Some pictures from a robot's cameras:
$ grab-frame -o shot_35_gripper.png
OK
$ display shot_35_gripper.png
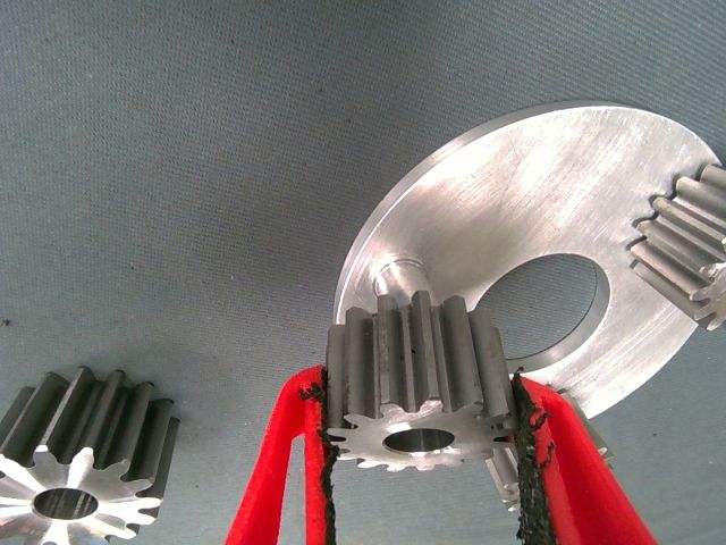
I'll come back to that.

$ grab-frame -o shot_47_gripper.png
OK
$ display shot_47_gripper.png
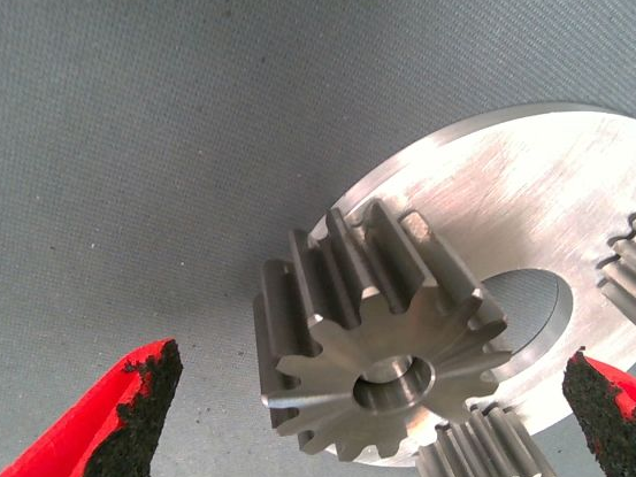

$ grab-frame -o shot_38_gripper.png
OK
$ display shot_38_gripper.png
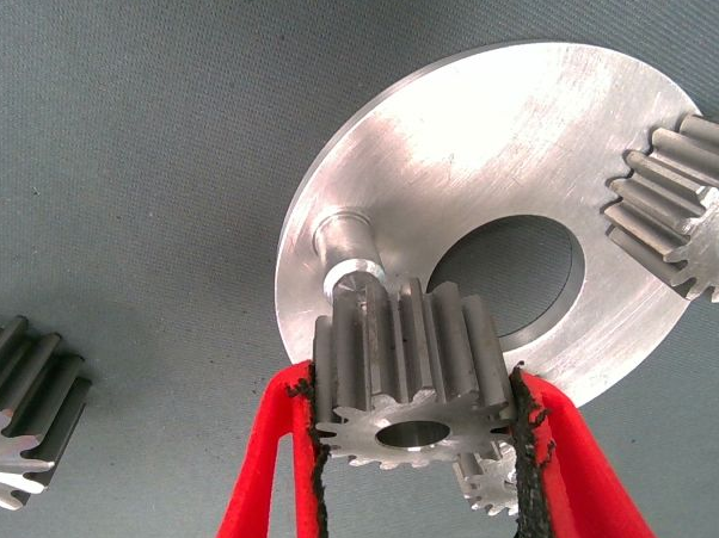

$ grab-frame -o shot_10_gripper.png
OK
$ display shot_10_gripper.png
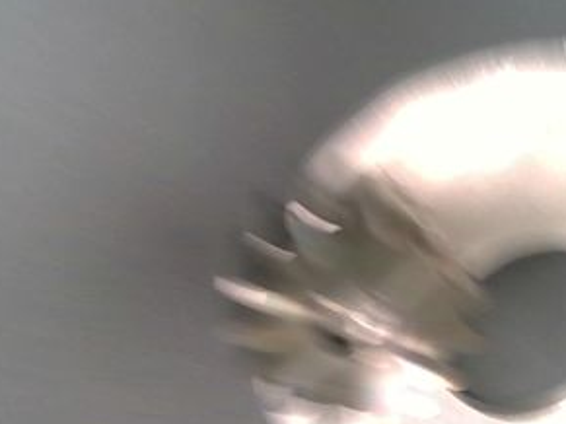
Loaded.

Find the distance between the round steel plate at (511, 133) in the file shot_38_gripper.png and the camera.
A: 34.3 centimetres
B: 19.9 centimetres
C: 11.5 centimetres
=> C
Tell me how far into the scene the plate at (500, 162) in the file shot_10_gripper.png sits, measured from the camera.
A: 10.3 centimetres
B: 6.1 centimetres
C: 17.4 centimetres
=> C
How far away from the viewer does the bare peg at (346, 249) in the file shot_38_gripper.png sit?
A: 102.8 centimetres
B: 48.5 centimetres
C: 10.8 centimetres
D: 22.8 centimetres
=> C
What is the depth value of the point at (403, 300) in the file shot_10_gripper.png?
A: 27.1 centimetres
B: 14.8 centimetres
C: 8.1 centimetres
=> B
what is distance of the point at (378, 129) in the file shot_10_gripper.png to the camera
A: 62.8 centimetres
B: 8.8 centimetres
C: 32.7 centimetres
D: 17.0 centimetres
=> D
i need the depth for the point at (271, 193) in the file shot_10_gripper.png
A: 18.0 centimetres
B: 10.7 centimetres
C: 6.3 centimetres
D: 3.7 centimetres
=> A
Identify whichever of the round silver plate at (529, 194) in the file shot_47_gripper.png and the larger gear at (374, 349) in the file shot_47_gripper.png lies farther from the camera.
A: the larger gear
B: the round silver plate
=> B
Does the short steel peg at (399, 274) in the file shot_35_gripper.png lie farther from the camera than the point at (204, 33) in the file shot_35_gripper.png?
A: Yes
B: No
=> A
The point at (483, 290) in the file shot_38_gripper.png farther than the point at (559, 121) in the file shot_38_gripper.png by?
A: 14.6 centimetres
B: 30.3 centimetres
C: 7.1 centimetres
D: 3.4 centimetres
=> D
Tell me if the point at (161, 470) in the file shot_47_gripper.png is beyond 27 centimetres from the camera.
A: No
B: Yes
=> A
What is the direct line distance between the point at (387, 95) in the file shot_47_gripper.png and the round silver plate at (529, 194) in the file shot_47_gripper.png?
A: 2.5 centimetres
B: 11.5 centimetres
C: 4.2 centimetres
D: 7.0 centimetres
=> C
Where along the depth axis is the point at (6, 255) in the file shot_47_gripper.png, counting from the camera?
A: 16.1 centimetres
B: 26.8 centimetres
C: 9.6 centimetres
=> C
